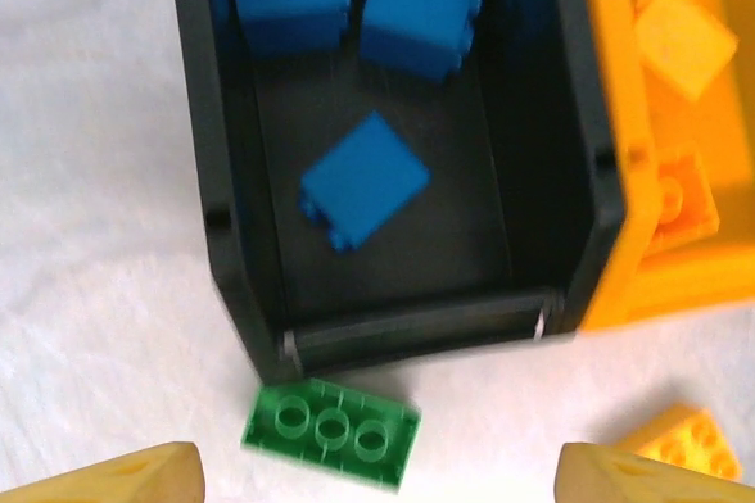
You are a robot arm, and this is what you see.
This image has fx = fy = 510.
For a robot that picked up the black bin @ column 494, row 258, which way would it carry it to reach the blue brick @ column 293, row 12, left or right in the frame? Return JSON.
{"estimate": "left"}
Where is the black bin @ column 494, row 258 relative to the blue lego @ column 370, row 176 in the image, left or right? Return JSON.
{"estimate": "right"}
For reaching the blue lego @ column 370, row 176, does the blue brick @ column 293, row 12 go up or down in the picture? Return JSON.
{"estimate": "down"}
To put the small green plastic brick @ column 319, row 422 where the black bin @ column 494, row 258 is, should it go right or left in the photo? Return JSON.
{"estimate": "right"}
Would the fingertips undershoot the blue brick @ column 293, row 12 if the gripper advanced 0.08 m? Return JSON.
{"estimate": true}
